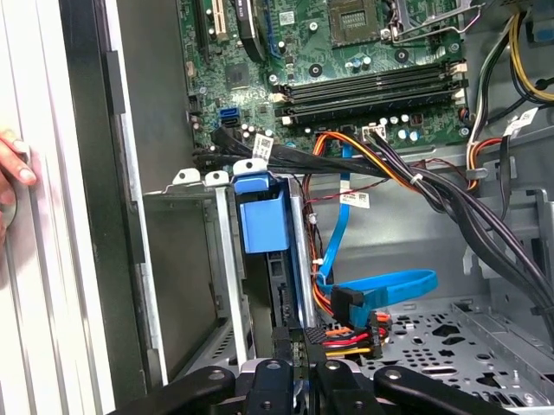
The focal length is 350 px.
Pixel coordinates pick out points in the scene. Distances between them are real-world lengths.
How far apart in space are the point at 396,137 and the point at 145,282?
0.235 metres

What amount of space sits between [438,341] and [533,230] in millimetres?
126

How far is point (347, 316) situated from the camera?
18.4cm

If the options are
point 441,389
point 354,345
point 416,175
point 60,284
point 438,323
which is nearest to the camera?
point 441,389

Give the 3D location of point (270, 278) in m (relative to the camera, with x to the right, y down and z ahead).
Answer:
(-0.002, 0.036, 0.182)

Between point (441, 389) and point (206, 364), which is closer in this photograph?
point (441, 389)

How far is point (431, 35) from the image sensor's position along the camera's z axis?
0.293 meters

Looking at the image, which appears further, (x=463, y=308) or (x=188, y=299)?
(x=463, y=308)

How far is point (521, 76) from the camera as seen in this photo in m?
0.262

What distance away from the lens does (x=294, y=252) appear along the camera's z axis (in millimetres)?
184

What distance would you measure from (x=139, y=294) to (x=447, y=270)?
0.270m

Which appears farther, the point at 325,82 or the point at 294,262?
the point at 325,82

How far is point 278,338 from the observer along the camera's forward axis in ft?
0.498

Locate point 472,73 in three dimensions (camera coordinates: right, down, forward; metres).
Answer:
(0.173, -0.120, 0.298)

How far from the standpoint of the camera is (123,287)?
6.69 inches

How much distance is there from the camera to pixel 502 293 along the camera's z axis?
0.279 metres

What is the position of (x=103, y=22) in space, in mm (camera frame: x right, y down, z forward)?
(-86, -96, 171)

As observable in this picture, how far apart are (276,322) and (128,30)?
0.596 ft

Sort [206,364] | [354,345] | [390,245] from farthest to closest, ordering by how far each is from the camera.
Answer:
[390,245] → [206,364] → [354,345]

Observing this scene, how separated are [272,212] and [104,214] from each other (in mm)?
83

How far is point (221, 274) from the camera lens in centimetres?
33.8

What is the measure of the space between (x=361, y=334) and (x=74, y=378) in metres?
0.348

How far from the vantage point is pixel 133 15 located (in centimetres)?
20.8
